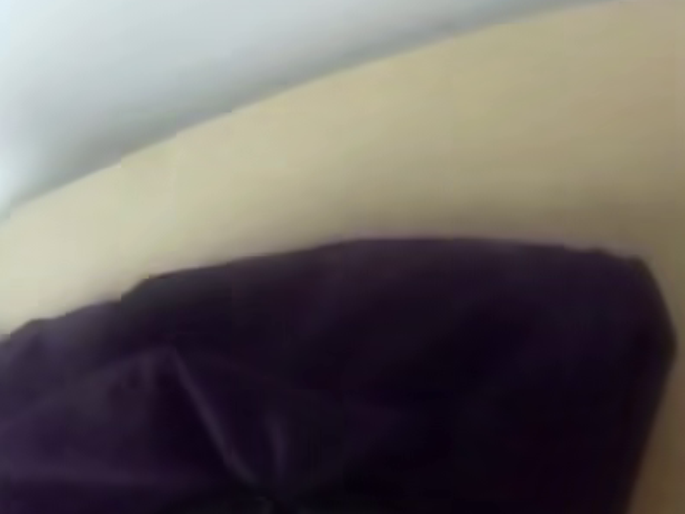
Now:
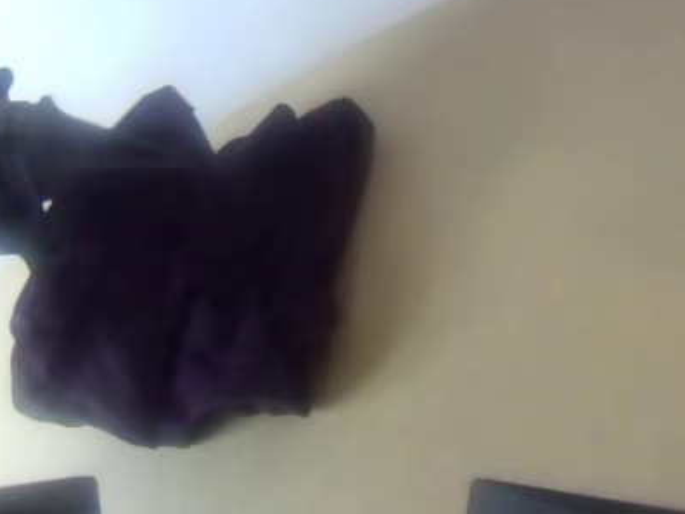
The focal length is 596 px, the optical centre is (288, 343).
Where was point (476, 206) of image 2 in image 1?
out of view
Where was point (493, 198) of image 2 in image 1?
out of view
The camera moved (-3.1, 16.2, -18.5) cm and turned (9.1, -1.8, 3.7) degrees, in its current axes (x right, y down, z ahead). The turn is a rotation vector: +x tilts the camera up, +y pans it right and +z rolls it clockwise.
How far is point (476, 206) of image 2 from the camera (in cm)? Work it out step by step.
In image 1: out of view, so can't triangulate
Depth by eye ~ 28.0 cm
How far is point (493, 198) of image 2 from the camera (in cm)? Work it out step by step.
In image 1: out of view, so can't triangulate
Depth by eye ~ 27.6 cm
